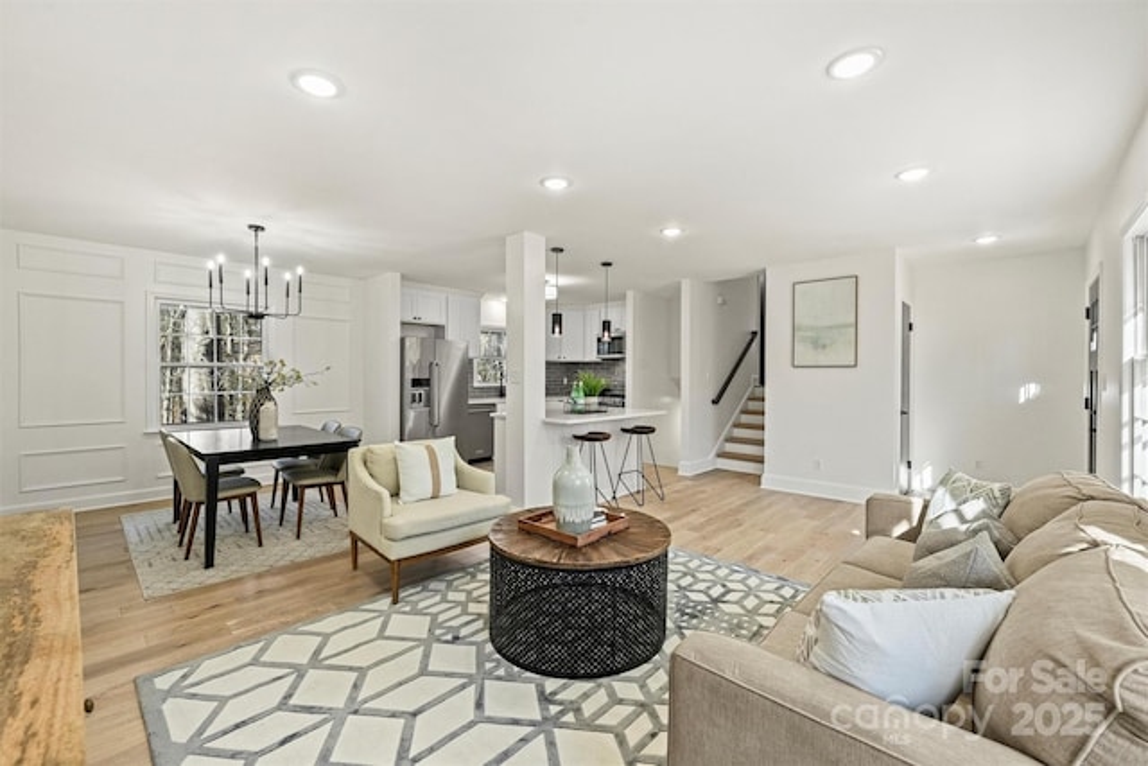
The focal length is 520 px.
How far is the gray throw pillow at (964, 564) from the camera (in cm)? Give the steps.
Endpoints: (902, 581), (1013, 583)
True size ≈ 30.3 cm
Apparent size = √((1013 − 902)² + (583 − 581)²) = 111 px
Distance = focal length × true size / apparent size = 520 × 30.3 / 111 = 141.9 cm
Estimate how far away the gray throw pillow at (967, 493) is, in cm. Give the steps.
Endpoints: (929, 498), (1012, 492)
True size ≈ 34.8 cm
Apparent size = √((1012 − 929)² + (498 − 492)²) = 83 px
Distance = focal length × true size / apparent size = 520 × 34.8 / 83 = 218.0 cm
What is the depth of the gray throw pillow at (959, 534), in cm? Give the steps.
Endpoints: (915, 543), (1016, 539)
True size ≈ 37.0 cm
Apparent size = √((1016 − 915)² + (543 − 539)²) = 101 px
Distance = focal length × true size / apparent size = 520 × 37.0 / 101 = 190.5 cm
